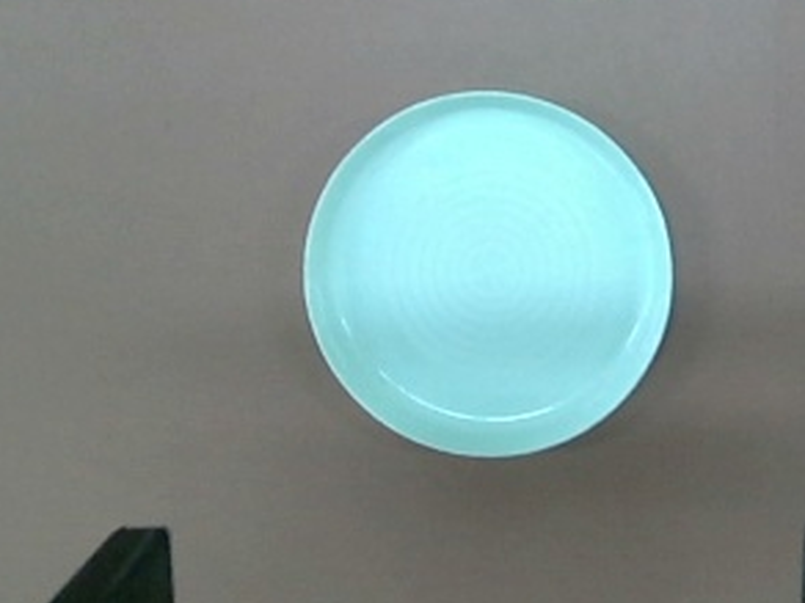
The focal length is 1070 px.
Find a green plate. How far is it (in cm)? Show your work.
Pixel: (489, 243)
Opposite edges: (304, 273), (671, 273)
Apparent span = 671 − 304 = 367 px
Real span ≈ 18.5 cm
Depth = focal length × real span ÷ apparent span = 1070 × 18.5 ÷ 367 = 53.9 cm
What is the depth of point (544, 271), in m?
0.55
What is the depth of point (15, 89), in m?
0.55
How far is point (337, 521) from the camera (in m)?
0.56
